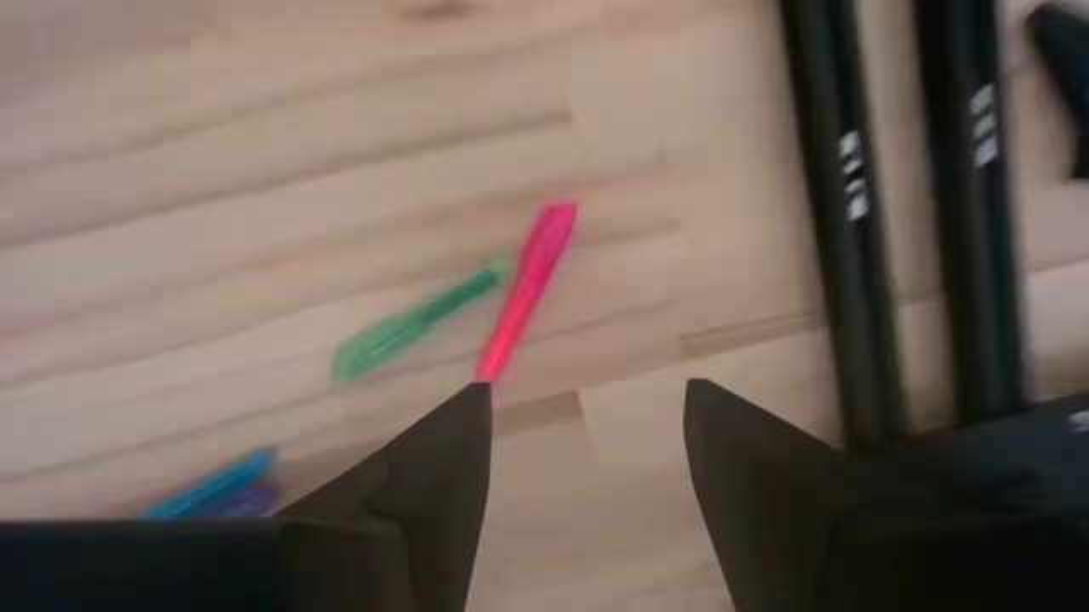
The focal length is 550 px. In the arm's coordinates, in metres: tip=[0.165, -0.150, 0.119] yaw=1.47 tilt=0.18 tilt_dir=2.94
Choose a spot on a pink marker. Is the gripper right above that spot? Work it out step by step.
Pink marker: pixel (526, 291)
Where the gripper would land: (558, 293)
Error right in the picture ~ -0.014 m
Error up in the picture ~ 0.003 m
Picture right, in the arm's axes = (cos(yaw), sin(yaw)) = (cos(1.47), sin(1.47)) = (0.101, 0.995)
Picture up, in the arm's axes = (-sin(yaw), cos(yaw)) = (-0.995, 0.101)
Move = error right * picture right + error up * picture up = -0.014 * (0.101, 0.995) + 0.003 * (-0.995, 0.101) = (-0.004, -0.014) m
Target = tip + move = (0.165, -0.150) + (-0.004, -0.014) = (0.161, -0.164) m
Length of the move = sqrt((-0.004)**2 + (-0.014)**2) = 0.015 m
Lined up (within 0.02 m)? 0.015 < 0.02, so yes
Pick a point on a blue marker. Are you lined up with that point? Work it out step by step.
Blue marker: pixel (215, 485)
Where the gripper would land: (558, 293)
Error right in the picture ~ -0.154 m
Error up in the picture ~ -0.084 m
Picture right, in the arm's axes = (cos(yaw), sin(yaw)) = (cos(1.47), sin(1.47)) = (0.101, 0.995)
Picture up, in the arm's axes = (-sin(yaw), cos(yaw)) = (-0.995, 0.101)
Move = error right * picture right + error up * picture up = -0.154 * (0.101, 0.995) + (-0.084) * (-0.995, 0.101) = (0.068, -0.162) m
Target = tip + move = (0.165, -0.150) + (0.068, -0.162) = (0.233, -0.312) m
Length of the move = sqrt(0.068**2 + (-0.162)**2) = 0.176 m
Lined up (within 0.02 m)? 0.176 >= 0.02, so no
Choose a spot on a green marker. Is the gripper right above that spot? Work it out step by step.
Green marker: pixel (417, 323)
Where the gripper would land: (558, 293)
Error right in the picture ~ -0.063 m
Error up in the picture ~ -0.012 m
Picture right, in the arm's axes = (cos(yaw), sin(yaw)) = (cos(1.47), sin(1.47)) = (0.101, 0.995)
Picture up, in the arm's axes = (-sin(yaw), cos(yaw)) = (-0.995, 0.101)
Move = error right * picture right + error up * picture up = -0.063 * (0.101, 0.995) + (-0.012) * (-0.995, 0.101) = (0.006, -0.064) m
Target = tip + move = (0.165, -0.150) + (0.006, -0.064) = (0.171, -0.214) m
Length of the move = sqrt(0.006**2 + (-0.064)**2) = 0.064 m
Lined up (within 0.02 m)? 0.064 >= 0.02, so no
